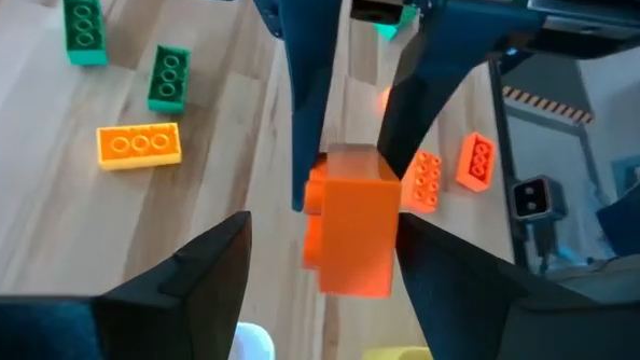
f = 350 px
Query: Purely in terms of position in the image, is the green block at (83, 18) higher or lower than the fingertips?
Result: higher
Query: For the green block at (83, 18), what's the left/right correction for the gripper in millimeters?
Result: 215 left
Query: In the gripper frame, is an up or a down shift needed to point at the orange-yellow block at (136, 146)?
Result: down
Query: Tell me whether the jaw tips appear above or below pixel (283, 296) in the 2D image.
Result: above
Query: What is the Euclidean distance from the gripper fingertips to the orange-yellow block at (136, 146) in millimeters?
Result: 248
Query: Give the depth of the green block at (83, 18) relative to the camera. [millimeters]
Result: 328
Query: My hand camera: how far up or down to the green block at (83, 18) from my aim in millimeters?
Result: 78 up
